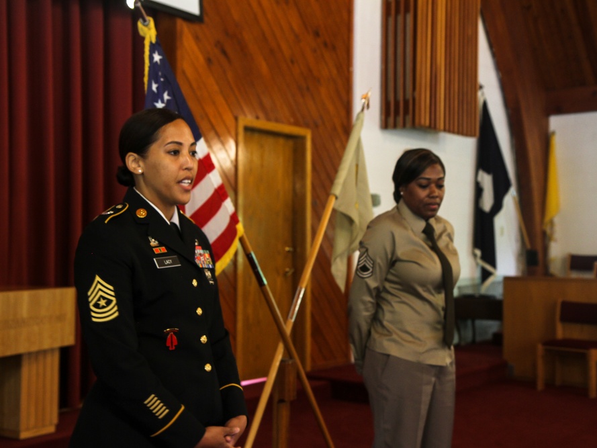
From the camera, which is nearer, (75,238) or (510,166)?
(75,238)

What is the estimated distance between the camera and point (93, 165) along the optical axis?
493cm

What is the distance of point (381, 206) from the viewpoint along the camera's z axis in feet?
25.0

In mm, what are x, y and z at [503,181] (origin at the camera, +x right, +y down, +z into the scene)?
(2725, -561, 9655)

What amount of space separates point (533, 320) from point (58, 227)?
15.6ft

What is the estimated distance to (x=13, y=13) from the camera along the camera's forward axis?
14.9 ft

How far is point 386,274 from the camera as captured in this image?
2.91 meters

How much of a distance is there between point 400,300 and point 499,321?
269 inches

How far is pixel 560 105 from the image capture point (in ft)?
36.3

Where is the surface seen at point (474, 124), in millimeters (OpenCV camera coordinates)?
(2115, -1195, 8751)

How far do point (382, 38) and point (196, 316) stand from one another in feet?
21.1

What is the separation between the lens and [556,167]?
1097cm

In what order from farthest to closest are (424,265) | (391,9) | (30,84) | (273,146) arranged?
(391,9)
(273,146)
(30,84)
(424,265)

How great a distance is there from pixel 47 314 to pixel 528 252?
7739 millimetres

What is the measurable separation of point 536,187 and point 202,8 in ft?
22.2

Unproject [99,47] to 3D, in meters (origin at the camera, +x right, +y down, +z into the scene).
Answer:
(-1.36, -1.21, 4.96)

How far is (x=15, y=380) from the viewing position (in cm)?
406

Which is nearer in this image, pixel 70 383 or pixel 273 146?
pixel 70 383

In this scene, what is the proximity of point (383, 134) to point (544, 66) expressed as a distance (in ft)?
14.9

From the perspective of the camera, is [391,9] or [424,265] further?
[391,9]

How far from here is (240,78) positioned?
5996 mm

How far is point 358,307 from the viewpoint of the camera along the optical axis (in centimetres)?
288

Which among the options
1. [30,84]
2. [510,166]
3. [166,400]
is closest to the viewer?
[166,400]
